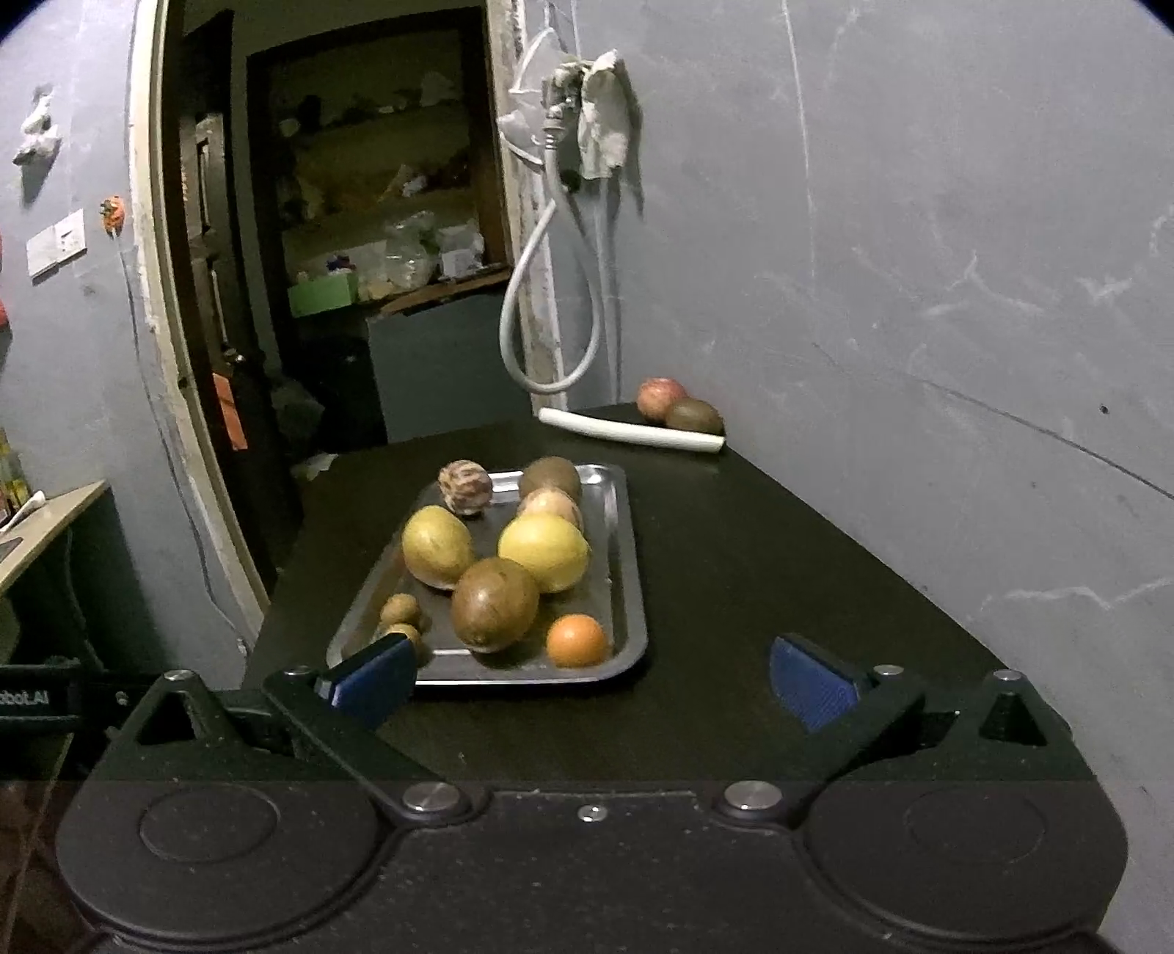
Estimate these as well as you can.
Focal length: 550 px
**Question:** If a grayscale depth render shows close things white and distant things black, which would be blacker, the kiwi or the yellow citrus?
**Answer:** The kiwi.

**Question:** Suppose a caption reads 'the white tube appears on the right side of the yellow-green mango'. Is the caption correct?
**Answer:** Yes.

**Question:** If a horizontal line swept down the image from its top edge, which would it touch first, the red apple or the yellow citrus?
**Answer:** The red apple.

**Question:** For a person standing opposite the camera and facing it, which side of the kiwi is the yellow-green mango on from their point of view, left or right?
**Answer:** Right.

